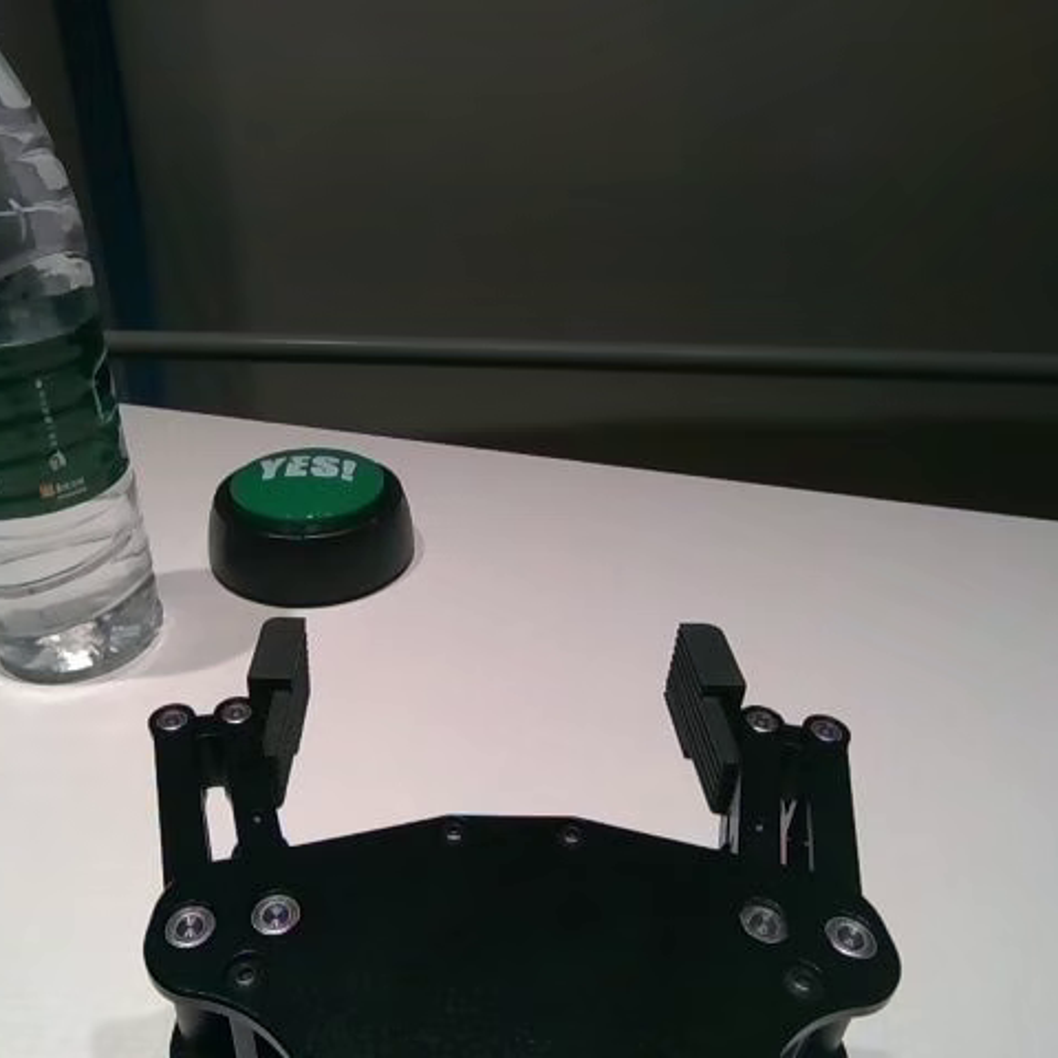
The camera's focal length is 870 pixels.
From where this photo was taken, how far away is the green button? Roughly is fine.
14 in
